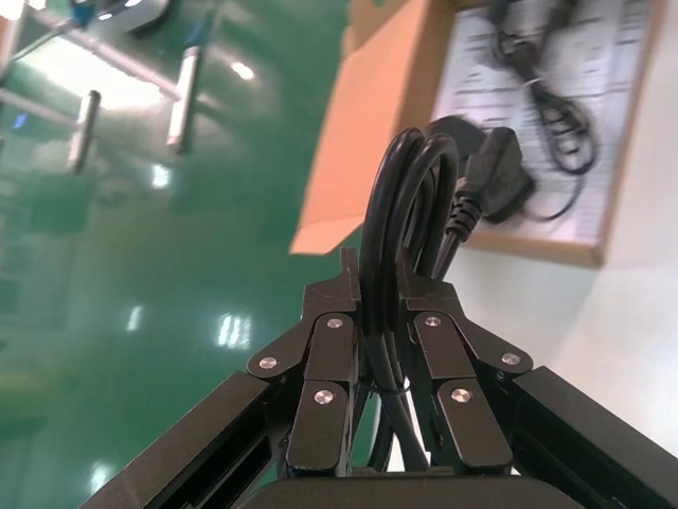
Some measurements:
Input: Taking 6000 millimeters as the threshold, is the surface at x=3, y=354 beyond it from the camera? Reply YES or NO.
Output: NO.
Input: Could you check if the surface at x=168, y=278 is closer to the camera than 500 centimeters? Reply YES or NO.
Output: YES.
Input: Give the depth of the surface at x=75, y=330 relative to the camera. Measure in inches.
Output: Around 84.5 inches.
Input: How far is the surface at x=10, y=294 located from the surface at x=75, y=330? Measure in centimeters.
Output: Around 73.1 centimeters.
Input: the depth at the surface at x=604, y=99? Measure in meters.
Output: Around 0.360 meters.
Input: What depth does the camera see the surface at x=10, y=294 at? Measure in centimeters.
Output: Around 255.1 centimeters.
